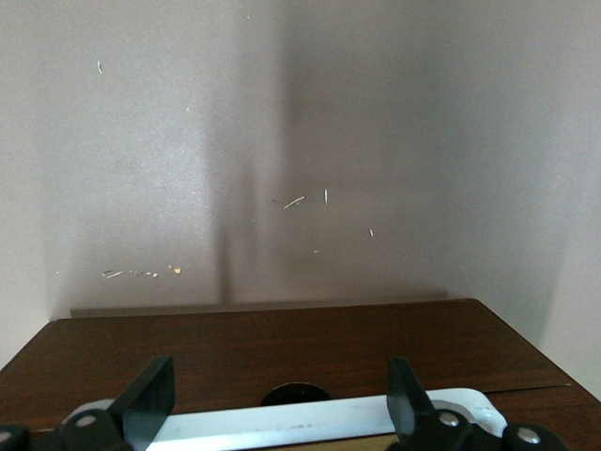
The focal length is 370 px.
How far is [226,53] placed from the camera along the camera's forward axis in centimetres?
23.0

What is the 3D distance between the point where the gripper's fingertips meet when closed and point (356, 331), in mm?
104

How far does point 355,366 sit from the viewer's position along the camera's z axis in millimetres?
218

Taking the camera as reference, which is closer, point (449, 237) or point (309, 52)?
point (309, 52)

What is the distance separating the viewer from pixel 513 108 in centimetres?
27.0

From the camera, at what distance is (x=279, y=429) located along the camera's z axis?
142 mm

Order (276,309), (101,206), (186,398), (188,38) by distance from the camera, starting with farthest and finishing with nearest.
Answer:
(276,309) → (101,206) → (188,38) → (186,398)

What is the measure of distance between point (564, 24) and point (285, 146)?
0.216 meters

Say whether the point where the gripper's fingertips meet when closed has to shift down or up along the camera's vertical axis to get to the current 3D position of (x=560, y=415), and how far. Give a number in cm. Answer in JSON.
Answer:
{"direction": "down", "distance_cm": 3.6}

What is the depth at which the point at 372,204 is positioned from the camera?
276mm

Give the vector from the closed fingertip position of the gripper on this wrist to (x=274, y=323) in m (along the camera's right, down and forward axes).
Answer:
(-0.010, 0.005, 0.097)

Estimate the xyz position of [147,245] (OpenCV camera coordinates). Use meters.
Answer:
(-0.112, 0.012, 0.260)

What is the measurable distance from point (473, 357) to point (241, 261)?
171 mm

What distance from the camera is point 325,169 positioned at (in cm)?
26.3

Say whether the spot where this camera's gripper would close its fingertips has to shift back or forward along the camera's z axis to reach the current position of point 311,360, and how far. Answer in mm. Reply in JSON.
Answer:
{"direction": "forward", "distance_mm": 59}

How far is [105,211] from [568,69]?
349 mm

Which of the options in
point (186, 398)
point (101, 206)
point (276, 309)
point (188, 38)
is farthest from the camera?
point (276, 309)

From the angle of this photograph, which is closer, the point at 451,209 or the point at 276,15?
the point at 276,15

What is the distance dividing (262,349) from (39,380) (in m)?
0.124

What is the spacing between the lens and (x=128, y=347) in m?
0.230

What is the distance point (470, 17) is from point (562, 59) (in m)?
0.080

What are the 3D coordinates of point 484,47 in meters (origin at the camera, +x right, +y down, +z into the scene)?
(0.127, -0.128, 0.253)

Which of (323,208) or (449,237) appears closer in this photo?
(323,208)

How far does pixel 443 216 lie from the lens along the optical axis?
28.8 centimetres

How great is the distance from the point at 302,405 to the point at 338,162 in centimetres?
16.7

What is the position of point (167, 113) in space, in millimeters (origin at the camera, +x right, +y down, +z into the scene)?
(-88, -76, 236)

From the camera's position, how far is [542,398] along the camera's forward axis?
20.1 cm
